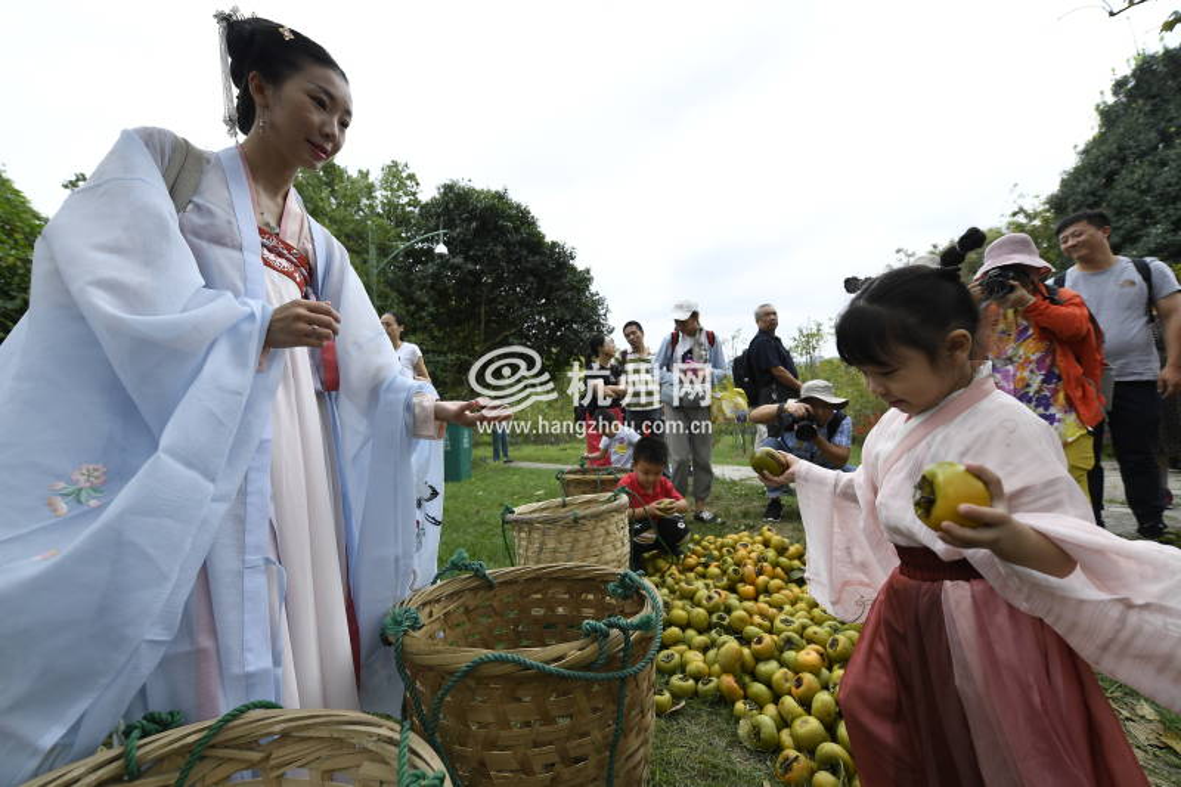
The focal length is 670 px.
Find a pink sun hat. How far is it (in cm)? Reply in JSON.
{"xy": [1013, 254], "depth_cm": 310.3}
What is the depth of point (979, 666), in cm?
171.0
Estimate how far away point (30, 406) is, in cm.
162.3
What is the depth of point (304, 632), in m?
1.958
